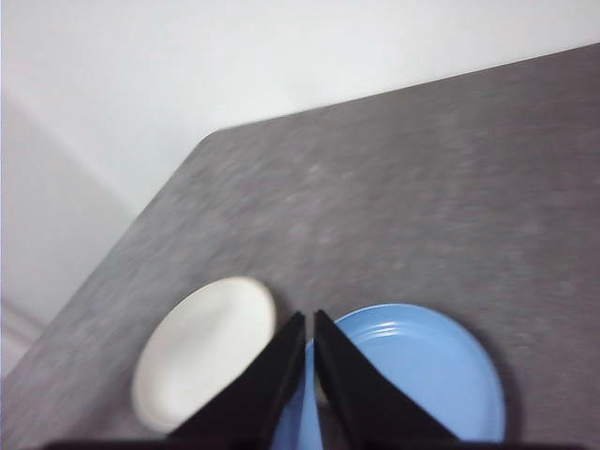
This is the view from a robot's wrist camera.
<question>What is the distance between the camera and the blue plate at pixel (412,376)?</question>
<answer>Close to 15.3 in.</answer>
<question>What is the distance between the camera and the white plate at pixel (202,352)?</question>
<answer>Close to 21.3 in.</answer>
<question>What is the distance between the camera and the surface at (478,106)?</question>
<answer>Close to 24.2 in.</answer>
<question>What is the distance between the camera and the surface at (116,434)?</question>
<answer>Close to 20.4 in.</answer>
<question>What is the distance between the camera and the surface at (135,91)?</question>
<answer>Close to 40.3 in.</answer>
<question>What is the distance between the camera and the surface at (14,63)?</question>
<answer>Close to 42.1 in.</answer>
